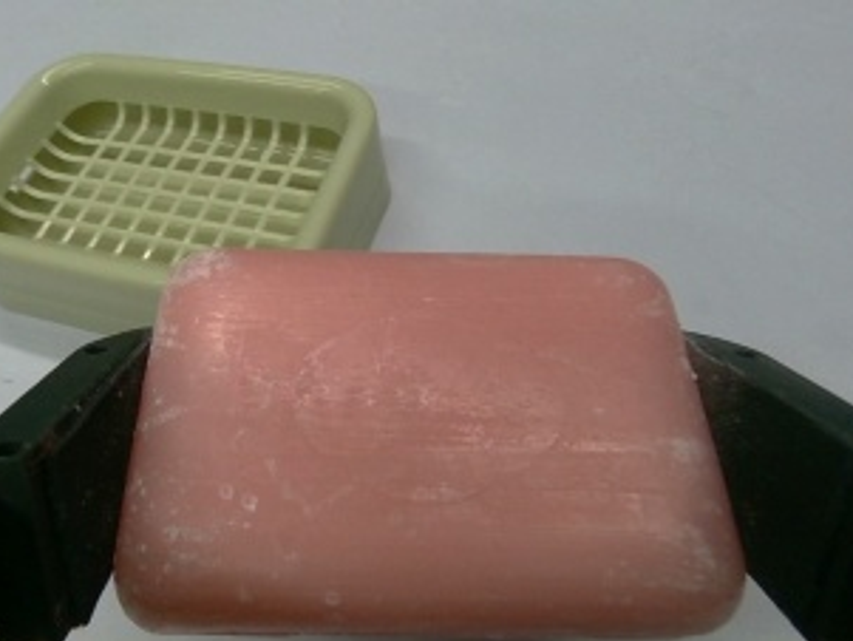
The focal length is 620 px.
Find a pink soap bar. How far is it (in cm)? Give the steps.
Position in the image: (423, 463)
Edges: (138, 440), (711, 446)
Span in the image = √((711 - 138)² + (446 - 440)²) = 573 px
True span ≈ 7.1 cm
Depth = focal length × true span / span in the image = 620 × 7.1 / 573 = 7.7 cm
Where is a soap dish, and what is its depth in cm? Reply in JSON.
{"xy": [148, 163], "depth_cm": 19.8}
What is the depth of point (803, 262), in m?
0.169
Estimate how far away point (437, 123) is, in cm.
21.5
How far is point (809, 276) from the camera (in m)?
0.167
